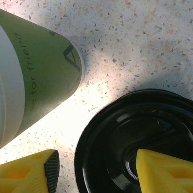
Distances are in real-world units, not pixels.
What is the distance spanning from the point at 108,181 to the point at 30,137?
124mm

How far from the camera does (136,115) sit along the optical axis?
0.349ft

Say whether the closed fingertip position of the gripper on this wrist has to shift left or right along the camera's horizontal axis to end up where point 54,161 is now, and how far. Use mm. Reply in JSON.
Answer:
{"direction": "left", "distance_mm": 23}

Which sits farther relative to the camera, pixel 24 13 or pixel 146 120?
pixel 24 13

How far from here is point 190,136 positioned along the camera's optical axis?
0.104 metres

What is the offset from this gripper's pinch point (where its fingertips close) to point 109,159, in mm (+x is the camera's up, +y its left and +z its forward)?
(-14, -10, 29)

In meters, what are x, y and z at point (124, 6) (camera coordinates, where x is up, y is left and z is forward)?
(0.075, -0.023, 0.130)

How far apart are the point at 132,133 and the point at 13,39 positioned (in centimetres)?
9.3

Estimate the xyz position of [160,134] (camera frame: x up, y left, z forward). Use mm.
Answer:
(-27, -45, 110)

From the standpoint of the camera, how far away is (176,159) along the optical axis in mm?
75

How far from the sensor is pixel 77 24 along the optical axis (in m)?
0.146

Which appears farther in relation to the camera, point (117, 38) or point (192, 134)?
point (117, 38)

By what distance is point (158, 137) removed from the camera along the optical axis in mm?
111

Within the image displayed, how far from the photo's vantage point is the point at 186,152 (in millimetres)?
106

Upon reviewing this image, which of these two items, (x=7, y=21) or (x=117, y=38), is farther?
(x=117, y=38)

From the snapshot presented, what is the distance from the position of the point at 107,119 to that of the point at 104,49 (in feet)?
0.227

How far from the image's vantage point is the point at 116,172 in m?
0.122

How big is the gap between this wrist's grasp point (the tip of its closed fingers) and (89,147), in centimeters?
1.9

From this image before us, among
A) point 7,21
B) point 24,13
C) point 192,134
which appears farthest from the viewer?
point 24,13

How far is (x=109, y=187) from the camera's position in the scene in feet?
0.388

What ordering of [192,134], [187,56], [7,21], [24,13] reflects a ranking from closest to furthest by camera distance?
1. [7,21]
2. [192,134]
3. [187,56]
4. [24,13]

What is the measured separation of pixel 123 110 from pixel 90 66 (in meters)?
0.065

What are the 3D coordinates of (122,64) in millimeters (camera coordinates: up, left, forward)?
(29, -23, 142)

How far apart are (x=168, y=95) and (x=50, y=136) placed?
0.482 ft

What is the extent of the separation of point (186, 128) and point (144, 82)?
0.172 ft

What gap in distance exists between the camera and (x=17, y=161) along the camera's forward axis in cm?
7.2

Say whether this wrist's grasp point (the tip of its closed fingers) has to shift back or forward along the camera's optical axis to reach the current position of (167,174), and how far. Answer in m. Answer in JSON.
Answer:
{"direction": "back", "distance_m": 0.031}
